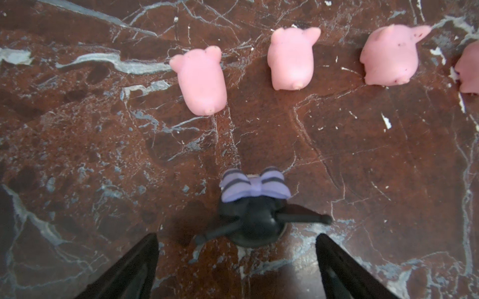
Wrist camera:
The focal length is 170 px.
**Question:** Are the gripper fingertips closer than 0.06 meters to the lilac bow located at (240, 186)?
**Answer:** Yes

